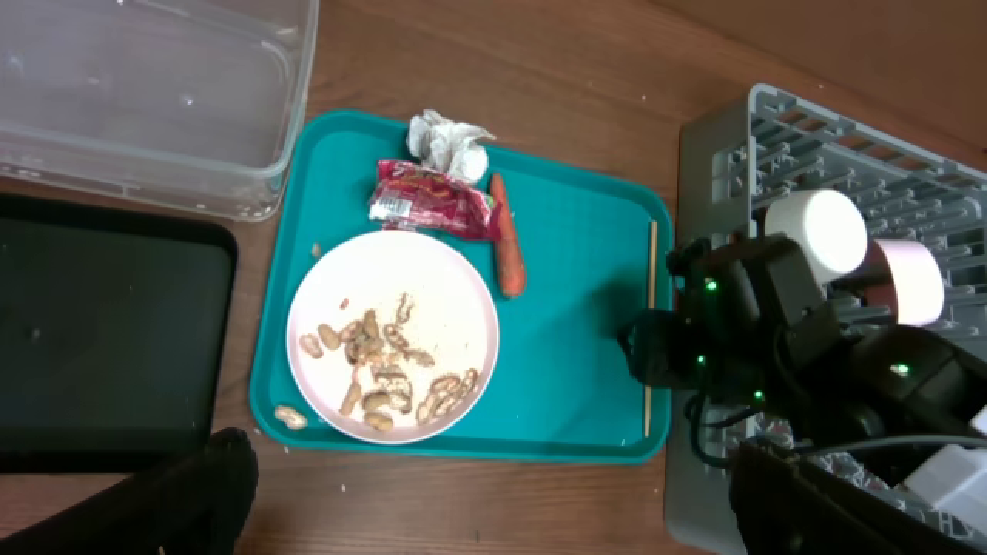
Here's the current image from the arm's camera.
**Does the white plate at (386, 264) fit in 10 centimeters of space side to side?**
no

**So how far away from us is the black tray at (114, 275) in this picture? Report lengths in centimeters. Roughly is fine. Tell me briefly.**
The depth of the black tray at (114, 275) is 39 centimeters.

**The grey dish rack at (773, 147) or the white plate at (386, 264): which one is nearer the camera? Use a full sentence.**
In the depth comparison of the grey dish rack at (773, 147) and the white plate at (386, 264), the closer one is the white plate.

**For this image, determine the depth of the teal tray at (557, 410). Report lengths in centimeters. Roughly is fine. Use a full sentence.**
The estimated depth of the teal tray at (557, 410) from the camera is 51 centimeters.

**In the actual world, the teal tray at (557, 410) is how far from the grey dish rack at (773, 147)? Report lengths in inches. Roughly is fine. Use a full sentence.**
The real-world distance between the teal tray at (557, 410) and the grey dish rack at (773, 147) is approximately 17 inches.

